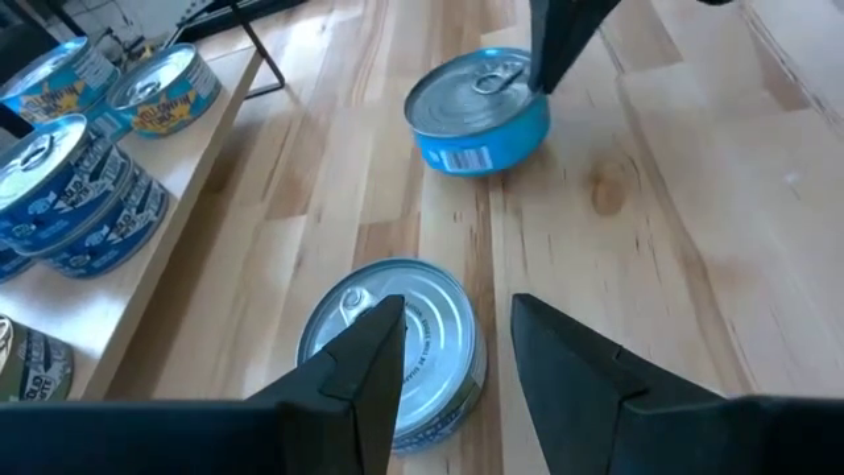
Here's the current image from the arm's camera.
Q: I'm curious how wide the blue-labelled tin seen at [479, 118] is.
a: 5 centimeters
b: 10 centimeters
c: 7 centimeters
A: c
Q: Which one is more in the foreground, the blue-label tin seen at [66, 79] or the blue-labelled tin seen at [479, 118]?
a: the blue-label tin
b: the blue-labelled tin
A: b
